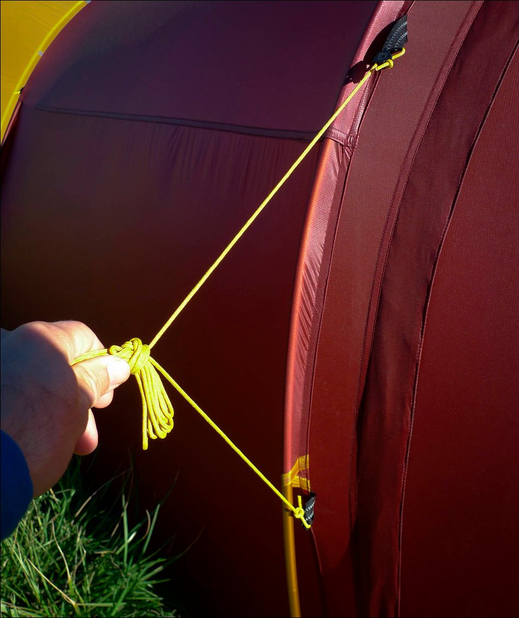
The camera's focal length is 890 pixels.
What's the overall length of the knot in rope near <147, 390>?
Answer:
4.7 inches
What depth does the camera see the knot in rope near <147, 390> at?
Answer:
40.6 inches
